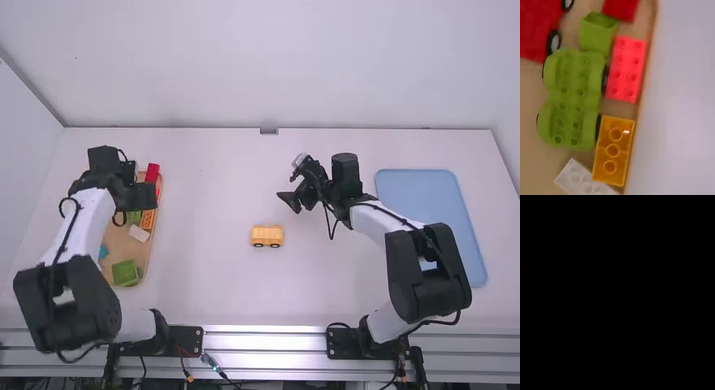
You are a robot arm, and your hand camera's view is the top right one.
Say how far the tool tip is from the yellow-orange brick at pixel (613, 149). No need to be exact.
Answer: 0.11 metres, roughly.
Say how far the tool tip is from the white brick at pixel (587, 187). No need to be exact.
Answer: 0.13 metres, roughly.
